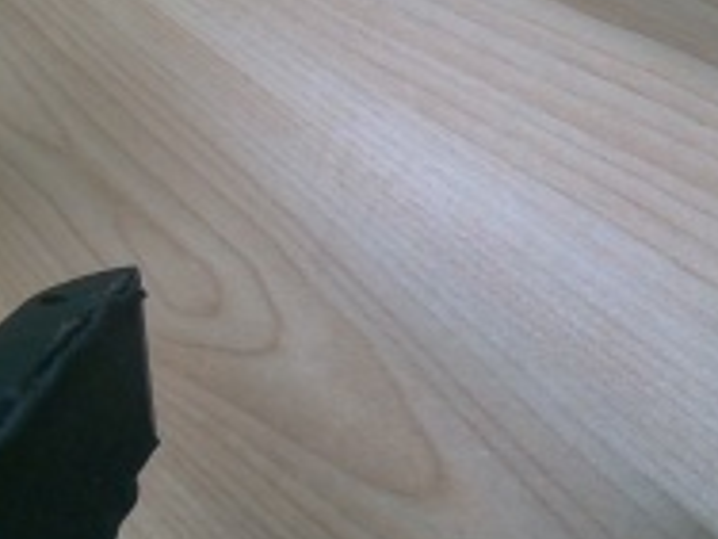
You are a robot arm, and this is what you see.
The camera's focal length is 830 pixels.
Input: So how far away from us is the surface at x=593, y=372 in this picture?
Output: approx. 5.1 inches
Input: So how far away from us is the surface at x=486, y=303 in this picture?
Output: approx. 5.5 inches
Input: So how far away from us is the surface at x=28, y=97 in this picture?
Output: approx. 7.3 inches
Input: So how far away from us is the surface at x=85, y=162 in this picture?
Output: approx. 6.8 inches
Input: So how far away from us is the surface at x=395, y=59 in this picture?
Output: approx. 6.9 inches
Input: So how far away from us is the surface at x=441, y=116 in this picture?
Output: approx. 6.5 inches
